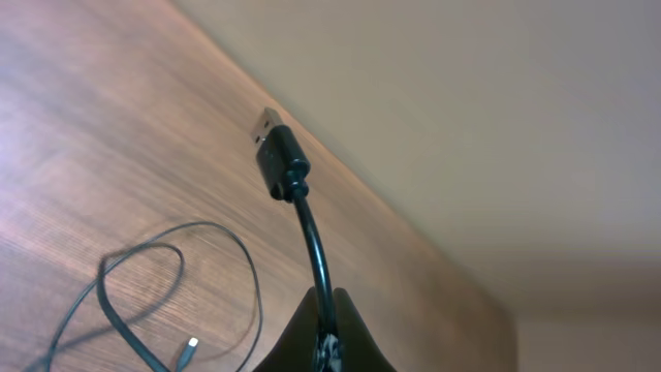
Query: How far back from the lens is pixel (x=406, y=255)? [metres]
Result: 0.716 m
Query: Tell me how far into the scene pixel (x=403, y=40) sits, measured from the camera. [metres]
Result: 0.457 m
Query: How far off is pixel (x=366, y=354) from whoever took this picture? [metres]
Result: 0.059 m
